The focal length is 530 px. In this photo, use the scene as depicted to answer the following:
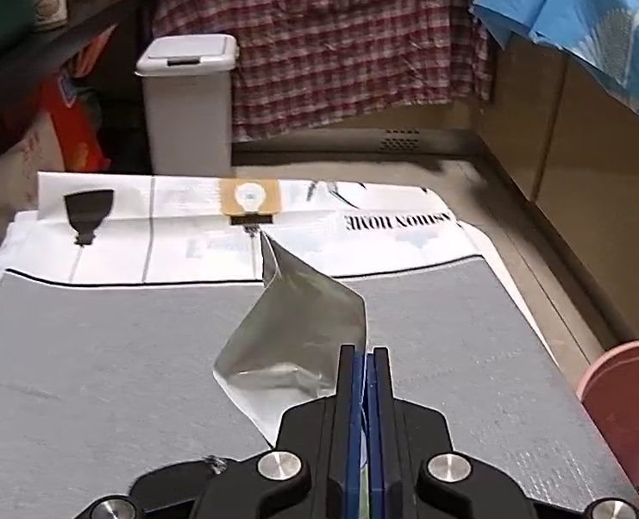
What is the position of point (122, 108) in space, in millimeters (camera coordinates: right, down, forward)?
(-458, -339, 1125)

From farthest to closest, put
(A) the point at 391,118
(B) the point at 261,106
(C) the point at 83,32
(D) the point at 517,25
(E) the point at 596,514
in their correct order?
1. (A) the point at 391,118
2. (B) the point at 261,106
3. (D) the point at 517,25
4. (C) the point at 83,32
5. (E) the point at 596,514

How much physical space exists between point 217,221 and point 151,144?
62.4cm

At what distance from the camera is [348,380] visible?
0.358 ft

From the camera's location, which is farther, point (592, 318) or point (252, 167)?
point (252, 167)

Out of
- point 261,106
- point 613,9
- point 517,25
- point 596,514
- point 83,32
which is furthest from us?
point 261,106

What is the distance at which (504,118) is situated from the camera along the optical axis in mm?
1131

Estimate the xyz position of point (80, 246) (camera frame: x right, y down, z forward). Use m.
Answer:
(-0.226, -0.009, 0.465)

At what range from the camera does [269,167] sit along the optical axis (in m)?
1.295

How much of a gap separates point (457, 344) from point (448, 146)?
110.3 cm

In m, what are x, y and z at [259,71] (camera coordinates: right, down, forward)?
(-0.143, -0.432, 1.170)

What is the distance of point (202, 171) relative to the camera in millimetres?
1094

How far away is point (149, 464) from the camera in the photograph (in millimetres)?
293

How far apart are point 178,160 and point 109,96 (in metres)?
0.251

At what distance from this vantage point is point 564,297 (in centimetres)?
93.6

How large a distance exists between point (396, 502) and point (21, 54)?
0.622 metres

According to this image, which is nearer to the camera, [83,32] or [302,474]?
[302,474]

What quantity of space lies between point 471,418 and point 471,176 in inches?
42.79

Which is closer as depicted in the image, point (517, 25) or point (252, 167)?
point (517, 25)

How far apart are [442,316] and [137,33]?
998 mm

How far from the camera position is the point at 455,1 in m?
1.099

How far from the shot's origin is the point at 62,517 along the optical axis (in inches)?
9.98

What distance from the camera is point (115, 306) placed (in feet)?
1.333
